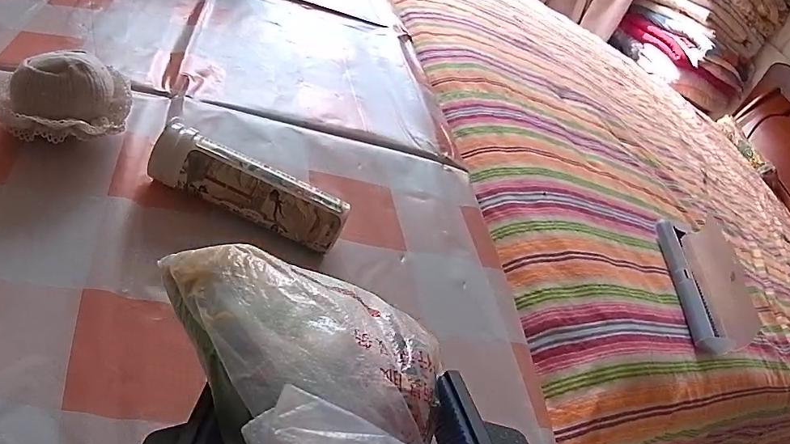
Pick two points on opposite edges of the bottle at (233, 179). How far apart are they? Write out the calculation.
Real span: about 10.3 cm
Edge pixels: (161, 133), (332, 244)
Span in pixels = sqrt((332 - 161)^2 + (244 - 133)^2) = 204 px
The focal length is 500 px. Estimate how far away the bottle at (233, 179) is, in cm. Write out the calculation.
Distance from the camera = focal length * real span / span in pixels = 500 * 10.3 / 204 = 25.2 cm
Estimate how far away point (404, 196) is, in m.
0.325
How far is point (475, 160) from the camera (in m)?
0.445
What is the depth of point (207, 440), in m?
0.092
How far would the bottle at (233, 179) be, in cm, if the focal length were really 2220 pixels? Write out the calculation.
Distance from the camera = focal length * real span / span in pixels = 2220 * 10.3 / 204 = 112.1 cm
